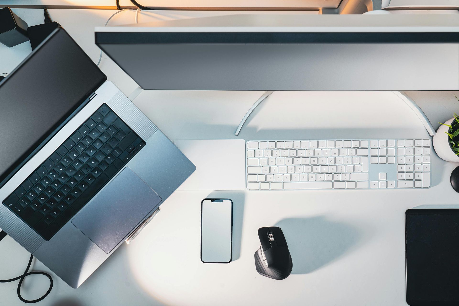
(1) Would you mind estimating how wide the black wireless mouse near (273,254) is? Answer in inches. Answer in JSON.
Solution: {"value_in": 2.9}
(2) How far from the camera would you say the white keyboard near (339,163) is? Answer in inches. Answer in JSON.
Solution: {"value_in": 30.0}
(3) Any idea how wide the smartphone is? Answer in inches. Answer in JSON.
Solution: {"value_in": 2.9}
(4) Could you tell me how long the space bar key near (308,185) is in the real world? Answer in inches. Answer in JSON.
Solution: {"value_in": 4.5}
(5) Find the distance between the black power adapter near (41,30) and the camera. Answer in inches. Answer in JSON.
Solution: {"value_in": 29.5}
